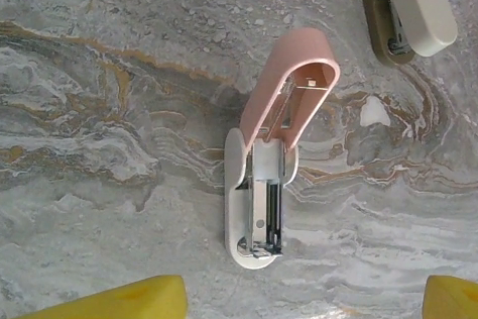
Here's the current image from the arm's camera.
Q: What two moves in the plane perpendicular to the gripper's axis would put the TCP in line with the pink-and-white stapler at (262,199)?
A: Go 1.9cm left and 2.5cm down.
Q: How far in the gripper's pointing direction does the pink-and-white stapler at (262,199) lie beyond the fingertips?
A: Around 8.2cm forward.
